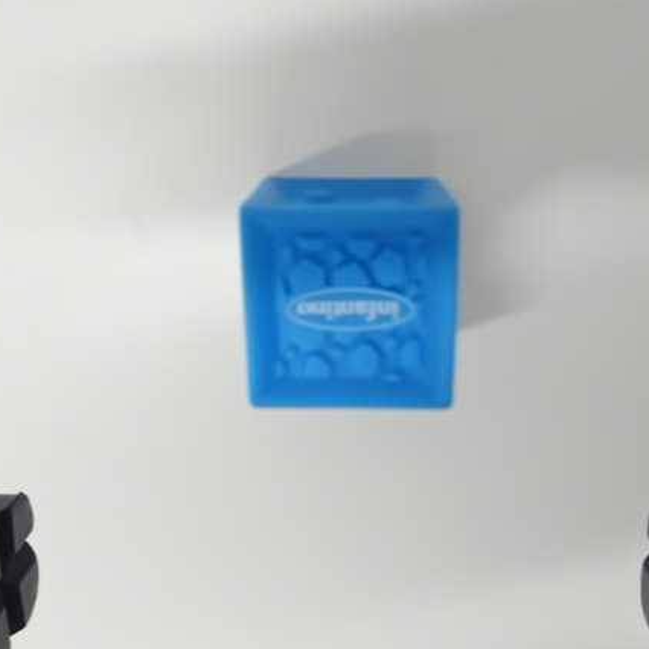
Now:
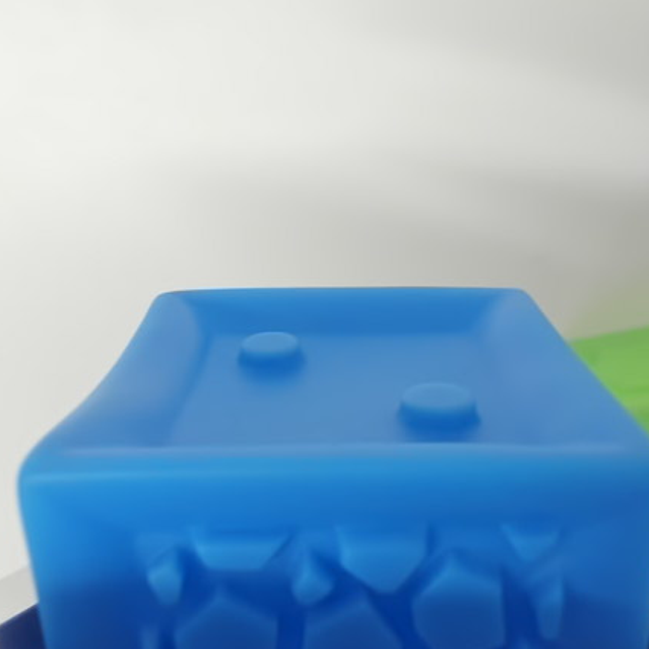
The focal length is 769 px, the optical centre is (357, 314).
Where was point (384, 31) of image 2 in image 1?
out of view
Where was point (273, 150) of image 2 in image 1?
out of view
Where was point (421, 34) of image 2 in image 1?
out of view
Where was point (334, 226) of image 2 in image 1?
out of view
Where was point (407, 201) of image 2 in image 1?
out of view
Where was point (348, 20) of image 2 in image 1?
out of view
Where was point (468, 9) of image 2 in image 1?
out of view
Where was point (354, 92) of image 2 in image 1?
out of view
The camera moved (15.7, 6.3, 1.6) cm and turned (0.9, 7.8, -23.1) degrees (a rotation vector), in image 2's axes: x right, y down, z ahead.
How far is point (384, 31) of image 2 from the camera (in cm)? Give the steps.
Same point in image 1: out of view, so can't triangulate
Depth by eye: about 22.3 cm
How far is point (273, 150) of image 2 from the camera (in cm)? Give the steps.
Same point in image 1: out of view, so can't triangulate
Depth by eye: about 23.3 cm
